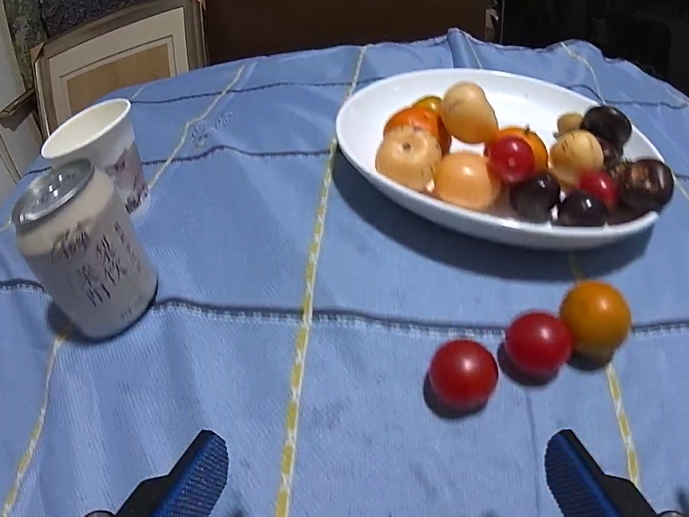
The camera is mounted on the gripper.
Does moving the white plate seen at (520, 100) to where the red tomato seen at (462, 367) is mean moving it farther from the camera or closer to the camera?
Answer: closer
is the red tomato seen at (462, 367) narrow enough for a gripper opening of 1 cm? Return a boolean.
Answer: False
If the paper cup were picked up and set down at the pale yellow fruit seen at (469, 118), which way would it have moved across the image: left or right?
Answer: right
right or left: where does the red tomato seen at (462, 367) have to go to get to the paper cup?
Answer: left
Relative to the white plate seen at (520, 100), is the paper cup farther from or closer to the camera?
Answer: closer
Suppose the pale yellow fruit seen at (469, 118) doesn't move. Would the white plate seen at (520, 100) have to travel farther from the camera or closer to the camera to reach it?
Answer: closer
